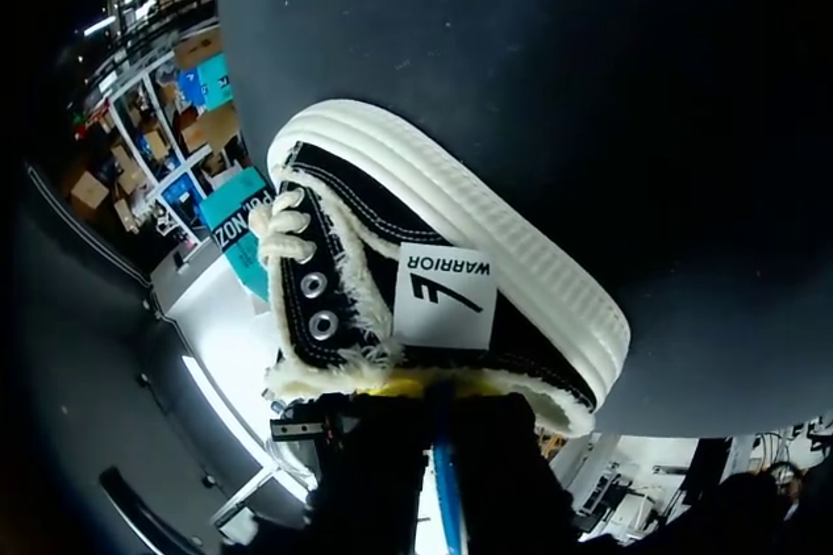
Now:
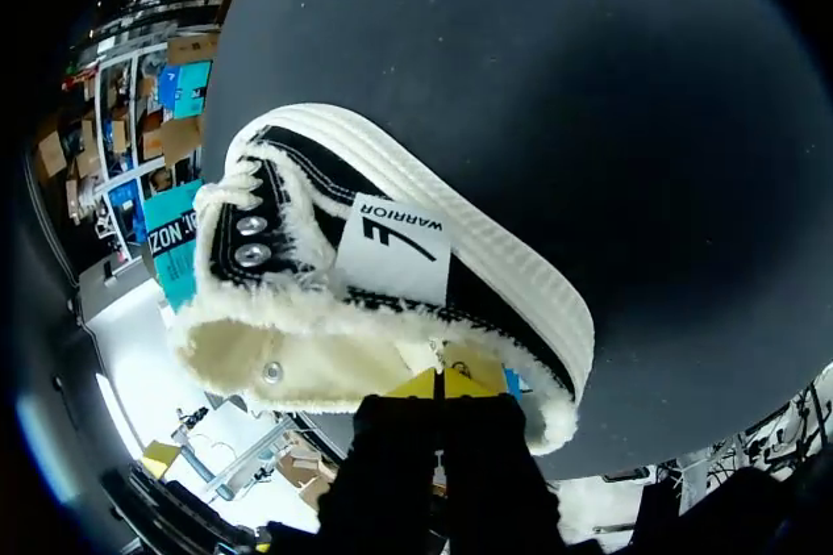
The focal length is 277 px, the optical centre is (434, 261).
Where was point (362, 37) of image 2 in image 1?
[361, 24]
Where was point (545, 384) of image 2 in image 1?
[575, 392]
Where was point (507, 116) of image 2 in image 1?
[543, 109]
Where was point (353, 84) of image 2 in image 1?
[369, 75]
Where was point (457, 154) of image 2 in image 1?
[495, 149]
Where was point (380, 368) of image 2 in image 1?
hidden
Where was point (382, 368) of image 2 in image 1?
hidden
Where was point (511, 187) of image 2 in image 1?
[555, 185]
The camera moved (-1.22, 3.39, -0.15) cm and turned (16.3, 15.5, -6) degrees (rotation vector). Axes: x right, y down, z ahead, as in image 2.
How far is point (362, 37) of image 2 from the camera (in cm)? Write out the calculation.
In image 1: (361, 24)
Lens distortion: too large to triangulate
Depth ≈ 11.0 cm
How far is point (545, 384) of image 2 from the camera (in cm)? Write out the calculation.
In image 1: (575, 392)
Lens distortion: too large to triangulate
Depth ≈ 7.5 cm
